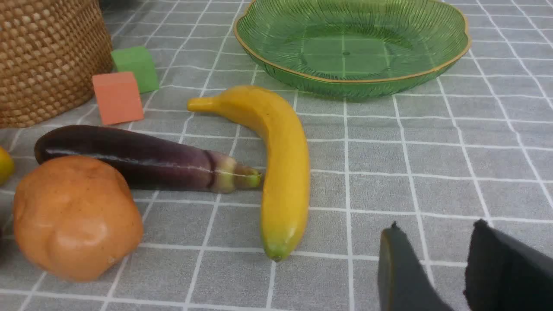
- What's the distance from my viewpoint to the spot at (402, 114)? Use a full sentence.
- The range from the camera to the spot at (402, 114) is 366 millimetres.
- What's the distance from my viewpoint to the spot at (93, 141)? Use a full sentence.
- The range from the camera to the spot at (93, 141) is 279 millimetres.
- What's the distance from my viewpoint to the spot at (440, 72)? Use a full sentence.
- The range from the camera to the spot at (440, 72) is 368 millimetres.
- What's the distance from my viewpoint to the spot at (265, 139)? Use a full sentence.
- The range from the camera to the spot at (265, 139) is 311 millimetres.
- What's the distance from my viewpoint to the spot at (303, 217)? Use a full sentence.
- The range from the camera to the spot at (303, 217) is 241 millimetres.
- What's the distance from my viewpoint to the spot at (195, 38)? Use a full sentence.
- The range from the camera to the spot at (195, 38) is 498 millimetres.
